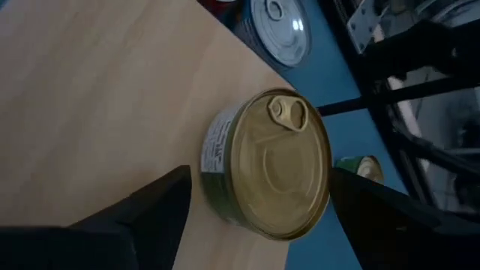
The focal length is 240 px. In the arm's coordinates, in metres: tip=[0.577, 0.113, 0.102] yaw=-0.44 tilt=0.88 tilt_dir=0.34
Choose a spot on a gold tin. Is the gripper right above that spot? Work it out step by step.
Gold tin: at (271, 166)
Where the gripper would land: (241, 180)
Gap right in the image ≈ 0.019 m
Gap up in the image ≈ 0.008 m
Image right, in the arm's axes = (cos(yaw), sin(yaw)) = (cos(-0.44), sin(-0.44)) = (0.905, -0.426)
Image up, in the arm's axes = (-sin(yaw), cos(yaw)) = (0.426, 0.905)
Move = gap right × image right + gap up × image up = 0.019 × (0.905, -0.426) + 0.008 × (0.426, 0.905) = (0.021, -0.001) m
Goal = tip + move = (0.577, 0.113) + (0.021, -0.001) = (0.598, 0.112) m
Distance to move = √(0.021² + (-0.001)²) = 0.021 m
Lined up (within 0.02 m)? 0.021 ≥ 0.02, so no
